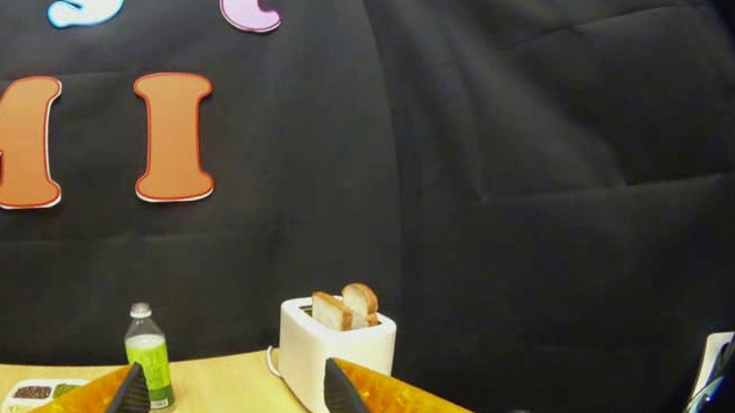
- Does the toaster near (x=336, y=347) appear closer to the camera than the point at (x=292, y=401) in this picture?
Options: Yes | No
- Yes
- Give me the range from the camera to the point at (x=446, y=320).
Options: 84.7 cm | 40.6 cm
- 84.7 cm
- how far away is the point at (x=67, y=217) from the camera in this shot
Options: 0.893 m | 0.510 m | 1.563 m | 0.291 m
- 0.510 m
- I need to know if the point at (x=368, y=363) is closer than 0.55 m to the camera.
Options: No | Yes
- Yes
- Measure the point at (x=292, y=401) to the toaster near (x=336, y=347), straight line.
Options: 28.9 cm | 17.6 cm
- 17.6 cm
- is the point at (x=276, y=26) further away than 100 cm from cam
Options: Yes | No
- No
